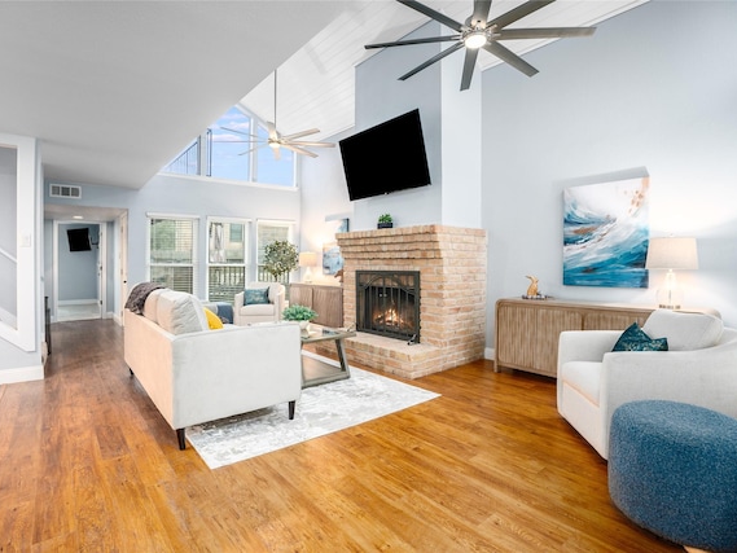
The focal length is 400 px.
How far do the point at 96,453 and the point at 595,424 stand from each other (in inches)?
118

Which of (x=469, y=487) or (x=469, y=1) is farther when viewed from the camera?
(x=469, y=1)

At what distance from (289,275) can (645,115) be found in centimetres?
668

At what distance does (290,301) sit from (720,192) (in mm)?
6143

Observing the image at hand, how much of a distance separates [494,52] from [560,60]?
1.97 meters

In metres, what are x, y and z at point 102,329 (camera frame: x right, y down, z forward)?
(-4.60, 0.92, 6.83)

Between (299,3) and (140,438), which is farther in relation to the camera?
(140,438)

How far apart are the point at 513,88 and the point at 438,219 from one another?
177 cm

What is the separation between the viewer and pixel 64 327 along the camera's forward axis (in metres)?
7.10

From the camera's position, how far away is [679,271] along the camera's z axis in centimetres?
356

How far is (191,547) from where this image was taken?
1605 mm

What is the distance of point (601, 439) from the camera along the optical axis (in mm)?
2300

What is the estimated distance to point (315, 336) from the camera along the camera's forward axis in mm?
3854

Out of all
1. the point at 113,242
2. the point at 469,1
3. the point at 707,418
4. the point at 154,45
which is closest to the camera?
the point at 707,418

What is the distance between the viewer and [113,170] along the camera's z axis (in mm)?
5586

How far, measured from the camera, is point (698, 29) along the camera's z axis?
337 cm

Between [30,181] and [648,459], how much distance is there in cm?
537

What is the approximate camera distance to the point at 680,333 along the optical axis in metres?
2.58

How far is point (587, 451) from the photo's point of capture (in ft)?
8.21

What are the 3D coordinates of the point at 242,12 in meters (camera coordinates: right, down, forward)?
(-0.67, -1.42, 2.13)

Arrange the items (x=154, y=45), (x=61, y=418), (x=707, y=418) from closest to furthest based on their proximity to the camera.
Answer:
(x=707, y=418)
(x=154, y=45)
(x=61, y=418)

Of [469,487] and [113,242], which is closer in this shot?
[469,487]

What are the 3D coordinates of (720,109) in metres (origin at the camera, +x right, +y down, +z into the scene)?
(2.87, -1.36, 3.30)
